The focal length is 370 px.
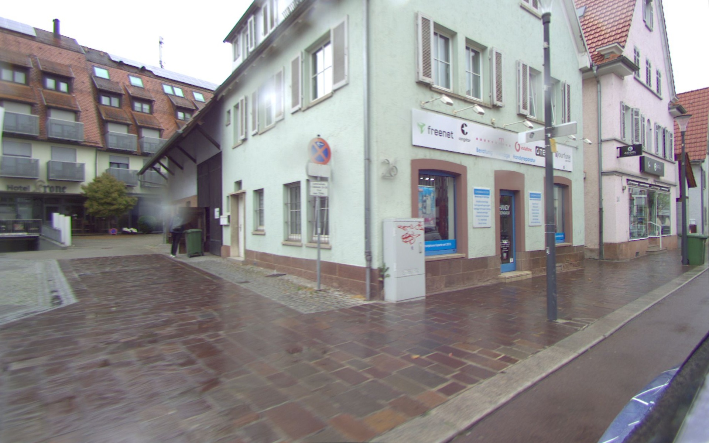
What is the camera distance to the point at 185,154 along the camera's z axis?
1895 cm

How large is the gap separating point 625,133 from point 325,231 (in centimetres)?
1353

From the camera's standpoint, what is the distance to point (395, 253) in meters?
6.46

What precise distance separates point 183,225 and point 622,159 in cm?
1748

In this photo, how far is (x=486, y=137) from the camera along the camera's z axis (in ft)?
28.3

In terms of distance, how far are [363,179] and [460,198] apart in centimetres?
251

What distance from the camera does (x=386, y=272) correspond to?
663 centimetres

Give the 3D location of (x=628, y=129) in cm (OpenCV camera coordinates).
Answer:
(1159, -353, 1525)

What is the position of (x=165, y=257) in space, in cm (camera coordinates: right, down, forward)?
(-735, 155, 1466)

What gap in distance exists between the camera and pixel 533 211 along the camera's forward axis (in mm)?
9980

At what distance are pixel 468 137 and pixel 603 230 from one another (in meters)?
9.86

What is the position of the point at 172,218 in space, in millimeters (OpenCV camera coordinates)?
(-6984, 49, 14453)

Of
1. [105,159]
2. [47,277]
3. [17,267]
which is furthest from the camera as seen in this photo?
[105,159]

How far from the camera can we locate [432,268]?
7.49 meters

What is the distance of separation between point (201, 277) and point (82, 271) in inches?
182

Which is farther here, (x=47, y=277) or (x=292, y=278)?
(x=47, y=277)

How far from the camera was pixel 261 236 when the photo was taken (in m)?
11.0

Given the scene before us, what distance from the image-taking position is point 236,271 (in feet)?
33.8

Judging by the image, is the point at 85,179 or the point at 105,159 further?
the point at 105,159

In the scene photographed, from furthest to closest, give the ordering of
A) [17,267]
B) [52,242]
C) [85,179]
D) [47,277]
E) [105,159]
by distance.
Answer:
[105,159] → [85,179] → [52,242] → [17,267] → [47,277]

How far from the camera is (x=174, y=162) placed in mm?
19271

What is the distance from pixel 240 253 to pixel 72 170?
21047mm

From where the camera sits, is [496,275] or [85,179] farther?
[85,179]
